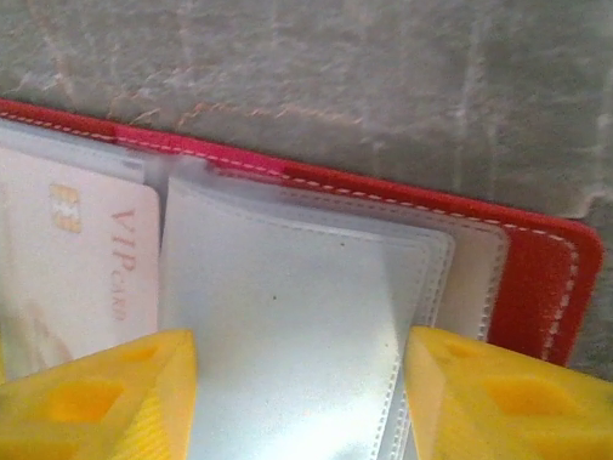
how far left right up down to get on the floppy red wallet
[inches] right: 1.7 inches and up: 0.9 inches
